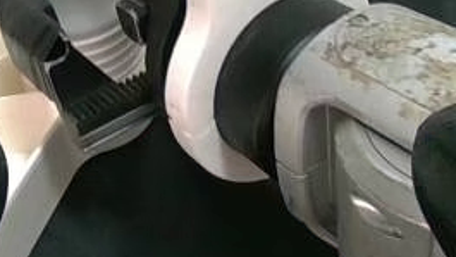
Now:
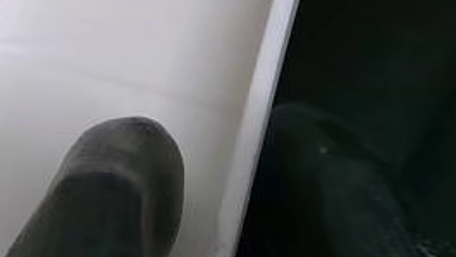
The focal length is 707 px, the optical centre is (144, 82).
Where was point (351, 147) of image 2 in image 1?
on the gripper
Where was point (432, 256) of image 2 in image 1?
on the gripper
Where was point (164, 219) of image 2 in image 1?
on the gripper
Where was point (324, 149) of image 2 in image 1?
on the gripper
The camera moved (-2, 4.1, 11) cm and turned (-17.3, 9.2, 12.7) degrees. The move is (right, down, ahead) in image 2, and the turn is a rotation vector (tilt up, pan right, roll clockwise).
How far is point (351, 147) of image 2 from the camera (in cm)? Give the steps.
Match in image 1: it moves with the camera, so can't triangulate
Depth ≈ 7.7 cm
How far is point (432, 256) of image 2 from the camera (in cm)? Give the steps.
Match in image 1: it moves with the camera, so can't triangulate
Depth ≈ 6.3 cm
